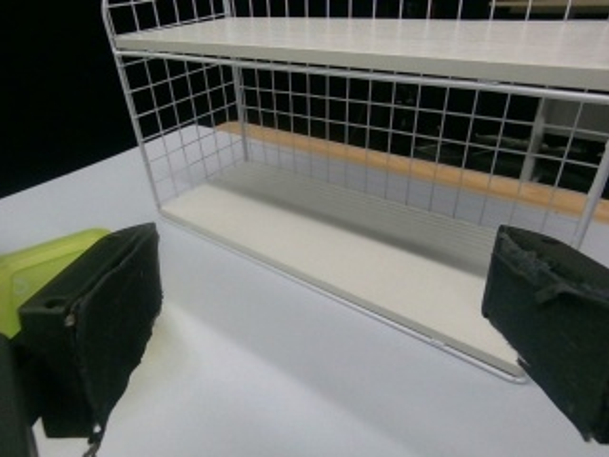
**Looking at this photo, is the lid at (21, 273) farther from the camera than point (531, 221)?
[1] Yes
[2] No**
[2]

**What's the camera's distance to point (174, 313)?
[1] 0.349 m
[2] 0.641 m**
[1]

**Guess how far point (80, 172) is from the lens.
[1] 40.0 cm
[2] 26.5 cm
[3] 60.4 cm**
[3]

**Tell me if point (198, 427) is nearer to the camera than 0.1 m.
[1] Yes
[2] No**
[2]

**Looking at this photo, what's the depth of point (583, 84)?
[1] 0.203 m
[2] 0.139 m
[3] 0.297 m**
[1]

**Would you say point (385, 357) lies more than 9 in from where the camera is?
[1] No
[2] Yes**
[2]

